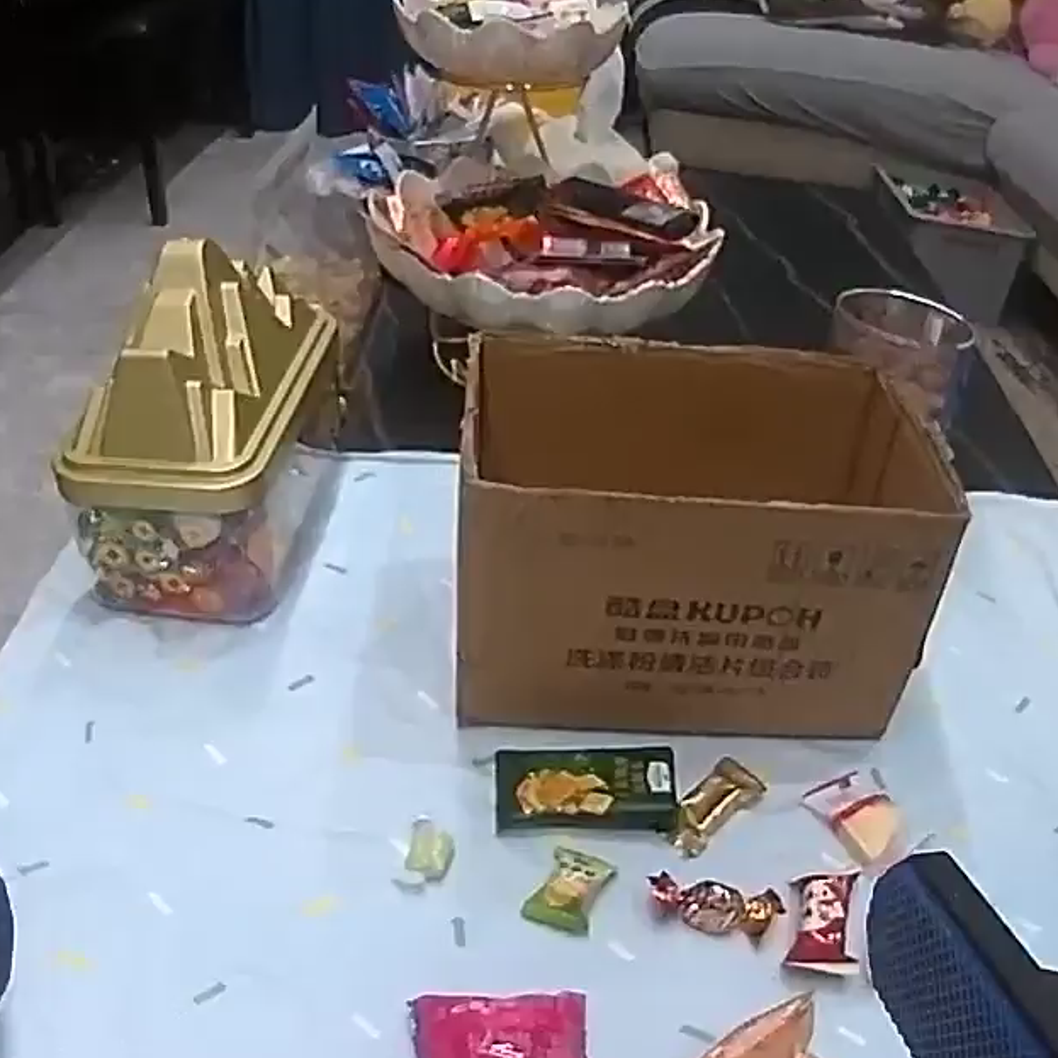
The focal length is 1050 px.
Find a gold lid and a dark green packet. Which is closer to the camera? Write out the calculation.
Gold lid: at (219, 362), depth ≈ 56.1 cm
Dark green packet: at (625, 785), depth ≈ 48.6 cm
Compare the depths: 48.6 < 56.1
Closer to the camera: dark green packet
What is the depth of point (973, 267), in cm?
174.7
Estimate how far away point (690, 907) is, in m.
0.437
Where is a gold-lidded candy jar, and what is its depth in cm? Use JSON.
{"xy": [192, 486], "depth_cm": 53.2}
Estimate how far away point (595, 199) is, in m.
0.825
